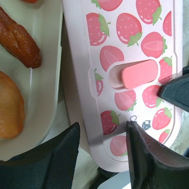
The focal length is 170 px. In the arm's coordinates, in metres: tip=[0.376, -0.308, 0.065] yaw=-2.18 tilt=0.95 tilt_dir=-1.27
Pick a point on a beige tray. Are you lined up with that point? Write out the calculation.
Beige tray: pixel (43, 78)
Spot straight below the gripper: (105, 123)
Offset right in the image: about -0.041 m
Offset up in the image: about 0.040 m
Image right, in the arm's axes = (cos(yaw), sin(yaw)) = (cos(-2.18), sin(-2.18)) = (-0.572, -0.820)
Image up, in the arm's axes = (-sin(yaw), cos(yaw)) = (0.820, -0.572)
Move = offset right * image right + offset up * image up = -0.041 * (-0.572, -0.820) + 0.040 * (0.820, -0.572) = (0.056, 0.011) m
New position = tip + move = (0.376, -0.308) + (0.056, 0.011) = (0.432, -0.297) m
Distance to move = sqrt(0.056^2 + 0.011^2) = 0.057 m
Lined up (within 0.02 m)? 0.057 >= 0.02, so no
